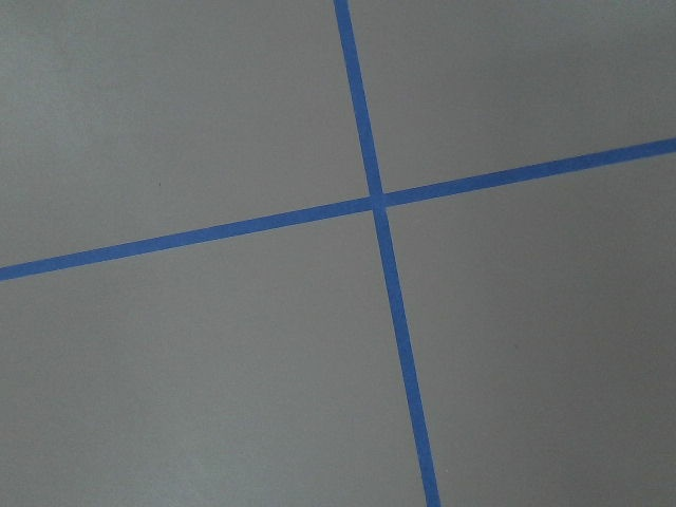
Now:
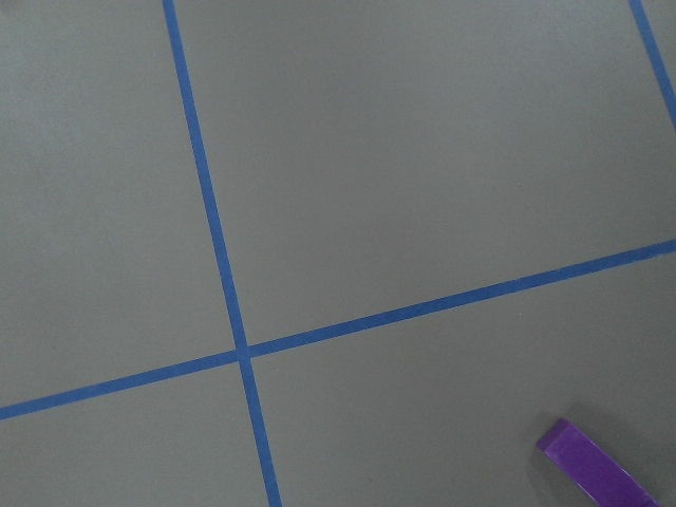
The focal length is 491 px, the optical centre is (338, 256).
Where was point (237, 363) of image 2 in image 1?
[371, 212]
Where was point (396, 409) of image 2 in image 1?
[550, 271]
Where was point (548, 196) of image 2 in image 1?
out of view
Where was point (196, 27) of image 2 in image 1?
out of view
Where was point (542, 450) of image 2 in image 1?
out of view
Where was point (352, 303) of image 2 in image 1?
[507, 151]
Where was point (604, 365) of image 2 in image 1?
out of view
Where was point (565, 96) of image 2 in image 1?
out of view
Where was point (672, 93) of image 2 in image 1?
out of view
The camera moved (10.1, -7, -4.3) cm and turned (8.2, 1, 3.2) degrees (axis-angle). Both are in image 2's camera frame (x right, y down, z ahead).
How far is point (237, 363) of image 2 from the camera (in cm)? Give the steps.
In image 1: (371, 212)
Lens distortion: small
With the camera's turn undone = (371, 212) rotated by (-8.2, -1, -3.2) degrees = (362, 281)
Shift in x = 362 - 237 = 125 px
Pixels from centre = 362 - 338 = 24 px
Depth = (focal length * move right - pixels from centre * move ahead) / shift = (491 * 10.1 - 24 * (-4.3)) / 125 = (4959.1 - (-103.2)) / 125 = 5062.3 / 125 = 40.5 cm
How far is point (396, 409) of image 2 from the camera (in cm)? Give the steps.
In image 1: (550, 271)
Lens distortion: small
With the camera's turn undone = (550, 271) rotated by (-8.2, -1, -3.2) degrees = (545, 330)
Shift in x = 545 - 396 = 149 px
Pixels from centre = 545 - 338 = 207 px
Depth = (focal length * move right - pixels from centre * move ahead) / shift = (491 * 10.1 - 207 * (-4.3)) / 149 = (4959.1 - (-890.1)) / 149 = 5849.2 / 149 = 39.3 cm
